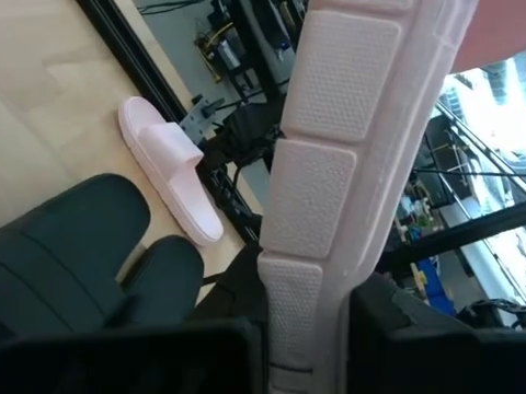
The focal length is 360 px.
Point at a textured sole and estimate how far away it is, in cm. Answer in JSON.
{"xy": [345, 164], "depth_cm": 7.4}
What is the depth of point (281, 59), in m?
1.004
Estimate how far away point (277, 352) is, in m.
0.081
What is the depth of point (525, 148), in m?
3.987
